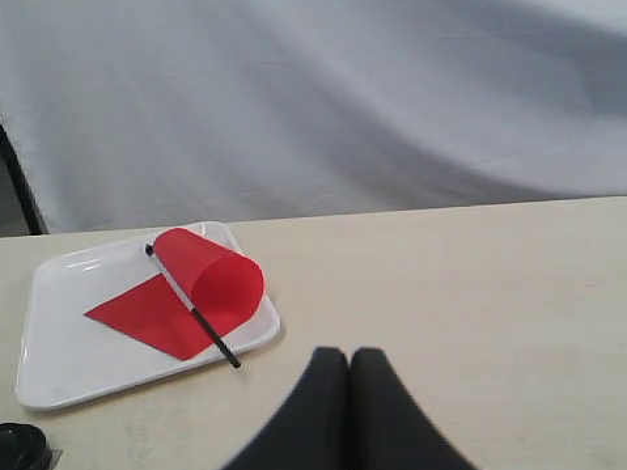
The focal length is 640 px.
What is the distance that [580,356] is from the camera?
0.45 metres

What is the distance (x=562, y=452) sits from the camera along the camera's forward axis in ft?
1.24

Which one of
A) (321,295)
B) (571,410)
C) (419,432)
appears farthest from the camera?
(321,295)

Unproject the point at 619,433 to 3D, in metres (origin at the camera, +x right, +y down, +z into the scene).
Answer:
(0.183, 0.119, 0.385)

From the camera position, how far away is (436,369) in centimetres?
45.9

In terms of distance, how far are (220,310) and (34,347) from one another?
0.15m

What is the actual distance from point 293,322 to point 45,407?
19.3 centimetres

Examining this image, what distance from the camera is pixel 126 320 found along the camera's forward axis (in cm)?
56.3

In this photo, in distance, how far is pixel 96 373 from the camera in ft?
1.64

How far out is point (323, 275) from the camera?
601mm

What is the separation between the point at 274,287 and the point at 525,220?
0.876 feet

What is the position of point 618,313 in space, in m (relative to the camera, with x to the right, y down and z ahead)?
(0.234, 0.060, 0.493)

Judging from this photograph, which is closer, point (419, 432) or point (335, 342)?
point (419, 432)

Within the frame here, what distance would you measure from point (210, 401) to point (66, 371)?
0.413 ft

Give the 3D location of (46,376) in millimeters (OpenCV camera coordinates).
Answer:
(-204, 108, 503)

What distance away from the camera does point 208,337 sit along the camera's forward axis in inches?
20.64

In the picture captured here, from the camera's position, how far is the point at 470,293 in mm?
544

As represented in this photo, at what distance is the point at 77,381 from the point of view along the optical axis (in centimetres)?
49.2

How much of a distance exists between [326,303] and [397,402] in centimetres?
46.3

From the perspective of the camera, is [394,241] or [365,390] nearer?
[365,390]

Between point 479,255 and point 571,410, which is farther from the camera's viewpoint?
point 479,255

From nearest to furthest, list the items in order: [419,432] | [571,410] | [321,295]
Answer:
1. [419,432]
2. [571,410]
3. [321,295]

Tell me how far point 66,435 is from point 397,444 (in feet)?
1.37
